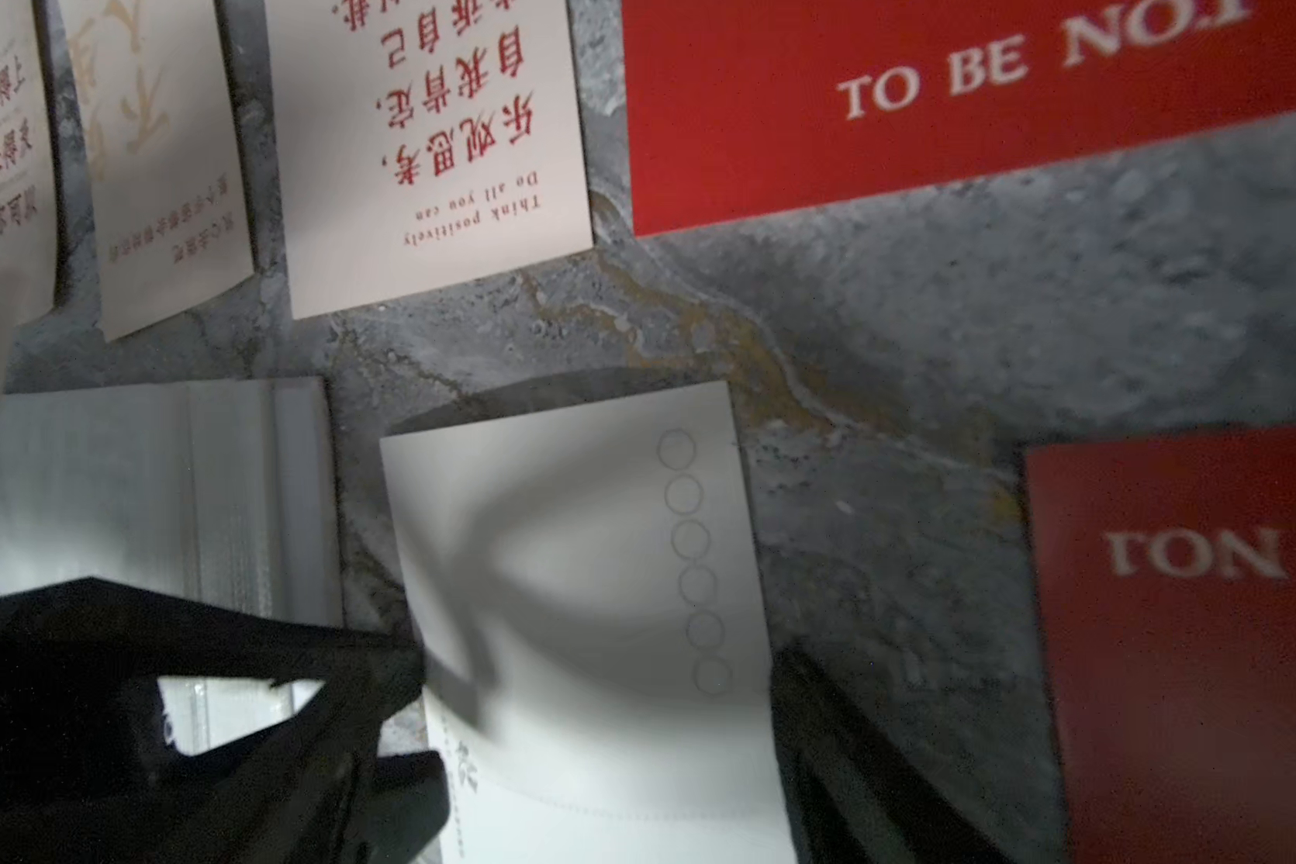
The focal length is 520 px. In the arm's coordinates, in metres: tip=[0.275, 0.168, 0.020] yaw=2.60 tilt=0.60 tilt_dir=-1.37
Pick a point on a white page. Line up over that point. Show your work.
White page: at (578, 558)
Spot straight below the gripper: (613, 645)
Offset right in the image ~ -0.008 m
Offset up in the image ~ 0.016 m
Image right, in the arm's axes = (cos(yaw), sin(yaw)) = (cos(2.60), sin(2.60)) = (-0.857, 0.516)
Image up, in the arm's axes = (-sin(yaw), cos(yaw)) = (-0.516, -0.857)
Move = offset right * image right + offset up * image up = -0.008 * (-0.857, 0.516) + 0.016 * (-0.516, -0.857) = (-0.001, -0.018) m
New position = tip + move = (0.275, 0.168) + (-0.001, -0.018) = (0.274, 0.150) m
Distance to move = sqrt((-0.001)**2 + (-0.018)**2) = 0.018 m
Lined up before moving (within 0.02 m)? 0.018 < 0.02, so yes
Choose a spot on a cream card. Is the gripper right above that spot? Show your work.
Cream card: at (423, 80)
Spot straight below the gripper: (613, 645)
Offset right in the image ~ -0.047 m
Offset up in the image ~ 0.117 m
Image right, in the arm's axes = (cos(yaw), sin(yaw)) = (cos(2.60), sin(2.60)) = (-0.857, 0.516)
Image up, in the arm's axes = (-sin(yaw), cos(yaw)) = (-0.516, -0.857)
Move = offset right * image right + offset up * image up = -0.047 * (-0.857, 0.516) + 0.117 * (-0.516, -0.857) = (-0.020, -0.125) m
New position = tip + move = (0.275, 0.168) + (-0.020, -0.125) = (0.255, 0.043) m
Distance to move = sqrt((-0.020)**2 + (-0.125)**2) = 0.127 m
Lined up (within 0.02 m)? 0.127 >= 0.02, so no
